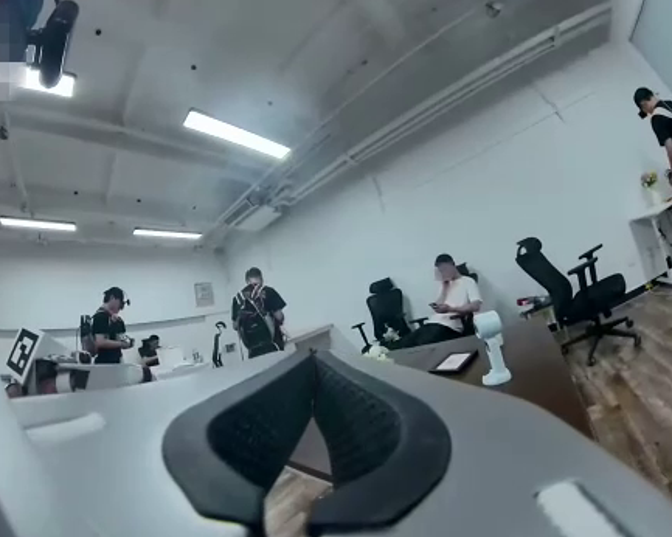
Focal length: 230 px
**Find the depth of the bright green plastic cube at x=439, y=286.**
no bright green plastic cube in view

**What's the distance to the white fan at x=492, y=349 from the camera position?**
53 centimetres

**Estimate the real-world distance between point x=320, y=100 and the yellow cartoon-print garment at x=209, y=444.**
not in frame

